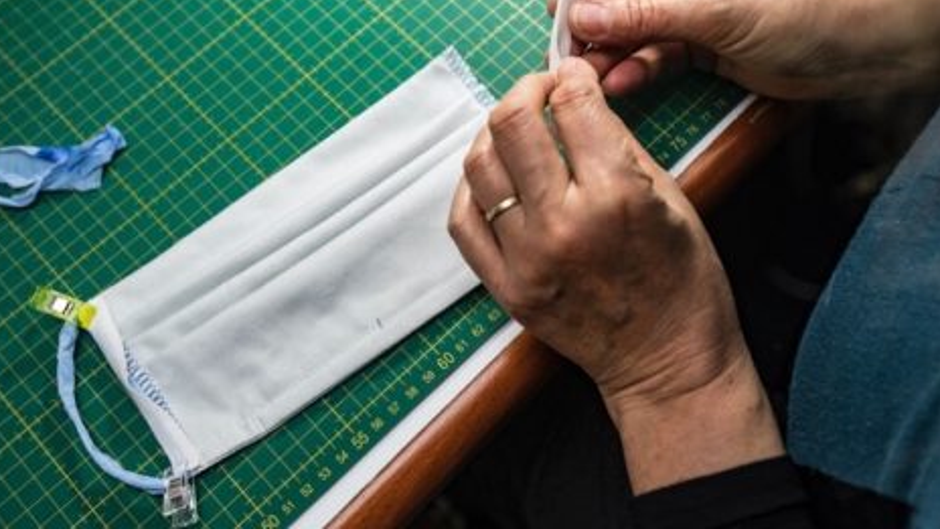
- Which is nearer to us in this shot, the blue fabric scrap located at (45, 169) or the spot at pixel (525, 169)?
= spot at pixel (525, 169)
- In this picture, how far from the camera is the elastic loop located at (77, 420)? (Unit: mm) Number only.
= 488
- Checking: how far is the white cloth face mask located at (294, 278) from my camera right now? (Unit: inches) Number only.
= 20
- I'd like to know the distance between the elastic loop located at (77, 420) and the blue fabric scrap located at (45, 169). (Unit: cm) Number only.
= 12
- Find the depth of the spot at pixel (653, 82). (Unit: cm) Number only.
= 54
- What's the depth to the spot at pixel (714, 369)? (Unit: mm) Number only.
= 478
